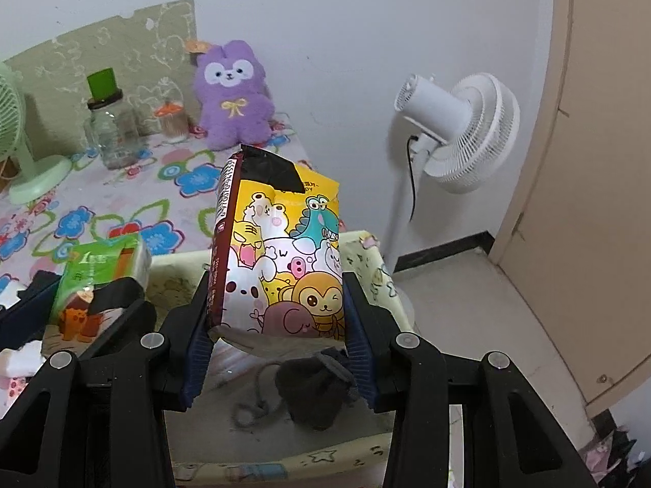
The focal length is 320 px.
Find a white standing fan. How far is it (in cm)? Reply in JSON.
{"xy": [461, 132], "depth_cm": 56.9}
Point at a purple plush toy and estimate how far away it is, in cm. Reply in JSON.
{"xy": [233, 96], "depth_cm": 53.1}
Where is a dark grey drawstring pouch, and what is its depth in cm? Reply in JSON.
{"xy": [312, 388], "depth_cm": 18.3}
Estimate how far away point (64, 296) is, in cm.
12.7
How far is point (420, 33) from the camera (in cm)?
62.8
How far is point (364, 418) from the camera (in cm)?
18.3
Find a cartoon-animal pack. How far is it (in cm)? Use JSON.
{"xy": [282, 255], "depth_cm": 10.1}
